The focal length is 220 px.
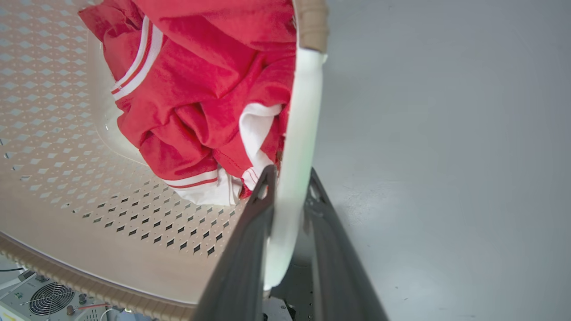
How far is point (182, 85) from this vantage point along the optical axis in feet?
0.511

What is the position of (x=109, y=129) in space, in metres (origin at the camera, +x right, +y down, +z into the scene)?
(-0.206, -0.036, 0.259)

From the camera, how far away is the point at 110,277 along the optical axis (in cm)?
14.4

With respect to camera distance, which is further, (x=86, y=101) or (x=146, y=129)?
(x=86, y=101)

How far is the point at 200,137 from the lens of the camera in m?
0.172

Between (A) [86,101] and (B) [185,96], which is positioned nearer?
(B) [185,96]

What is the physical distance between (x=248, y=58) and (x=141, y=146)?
0.123 metres

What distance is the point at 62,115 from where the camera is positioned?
0.228 metres

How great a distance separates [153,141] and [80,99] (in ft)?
0.455

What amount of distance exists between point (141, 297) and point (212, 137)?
0.116 metres

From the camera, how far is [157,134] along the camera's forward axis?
17.7 cm

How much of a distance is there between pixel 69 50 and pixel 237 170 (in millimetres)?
224

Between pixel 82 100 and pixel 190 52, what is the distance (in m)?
0.188

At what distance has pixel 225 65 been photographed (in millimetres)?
143

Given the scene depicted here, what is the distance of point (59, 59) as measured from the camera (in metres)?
0.217

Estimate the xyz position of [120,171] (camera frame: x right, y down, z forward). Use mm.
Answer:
(-181, 14, 243)

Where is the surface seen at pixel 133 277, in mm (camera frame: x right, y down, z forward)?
(-103, 82, 149)

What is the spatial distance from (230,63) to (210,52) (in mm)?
14

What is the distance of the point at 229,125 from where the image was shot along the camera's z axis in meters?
0.165

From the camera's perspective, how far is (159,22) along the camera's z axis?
0.130 meters
